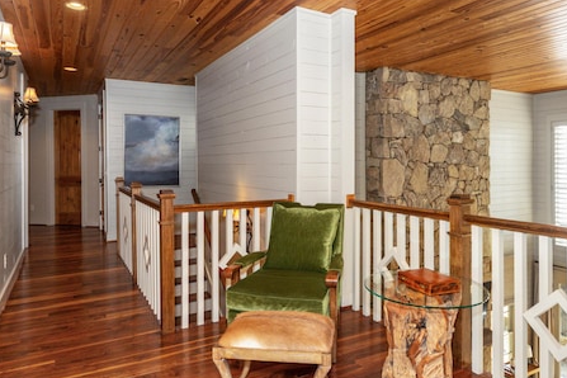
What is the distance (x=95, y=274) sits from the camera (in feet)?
16.5

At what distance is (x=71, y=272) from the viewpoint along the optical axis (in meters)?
5.13

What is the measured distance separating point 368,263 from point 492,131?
4783 mm

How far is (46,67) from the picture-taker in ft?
19.5

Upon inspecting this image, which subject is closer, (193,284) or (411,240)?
(411,240)

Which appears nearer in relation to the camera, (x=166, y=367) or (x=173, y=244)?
(x=166, y=367)

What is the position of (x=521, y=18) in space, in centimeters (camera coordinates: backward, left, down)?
(-371, -216, -154)

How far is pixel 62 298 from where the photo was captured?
4.15m

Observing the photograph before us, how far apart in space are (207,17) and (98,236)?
4958mm

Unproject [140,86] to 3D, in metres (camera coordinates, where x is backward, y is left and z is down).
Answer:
(-6.84, 2.30, -1.65)

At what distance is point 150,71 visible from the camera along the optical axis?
6.10 meters

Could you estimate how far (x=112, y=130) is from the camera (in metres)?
6.72

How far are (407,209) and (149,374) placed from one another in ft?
6.78

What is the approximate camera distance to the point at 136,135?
6868 millimetres

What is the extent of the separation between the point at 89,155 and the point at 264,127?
18.6 ft

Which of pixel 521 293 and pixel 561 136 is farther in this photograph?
pixel 561 136

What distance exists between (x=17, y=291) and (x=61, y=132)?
535 centimetres

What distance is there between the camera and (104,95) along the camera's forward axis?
22.3 ft

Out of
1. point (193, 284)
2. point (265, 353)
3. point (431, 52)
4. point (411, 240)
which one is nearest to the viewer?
point (265, 353)

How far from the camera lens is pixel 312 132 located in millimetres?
3702

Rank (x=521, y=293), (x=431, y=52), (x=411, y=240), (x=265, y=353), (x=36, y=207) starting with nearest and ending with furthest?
1. (x=265, y=353)
2. (x=521, y=293)
3. (x=411, y=240)
4. (x=431, y=52)
5. (x=36, y=207)

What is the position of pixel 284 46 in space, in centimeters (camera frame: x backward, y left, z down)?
(-376, -1, -128)

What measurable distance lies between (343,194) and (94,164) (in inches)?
255
